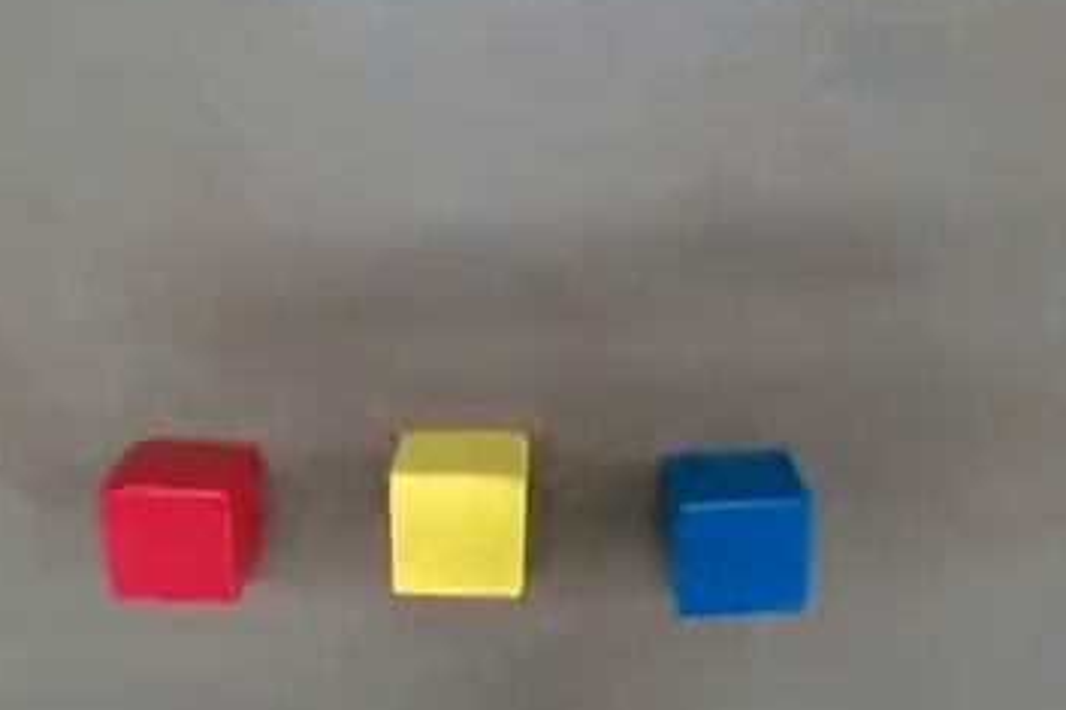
Width across the yellow cube at column 460, row 481, please.
Options: 2.1 centimeters | 7.7 centimeters | 3.2 centimeters | 5.0 centimeters
5.0 centimeters
3 centimeters: is the red cube at column 179, row 497 wider than that?
Options: No | Yes
Yes
Camera-to-red cube at column 179, row 497 range?
Options: 9.1 centimeters | 4.2 centimeters | 42.3 centimeters | 19.6 centimeters
42.3 centimeters
what is distance of the small solid dark-blue cube at column 735, row 506 to the camera
Options: 42.7 centimeters | 25.9 centimeters
42.7 centimeters
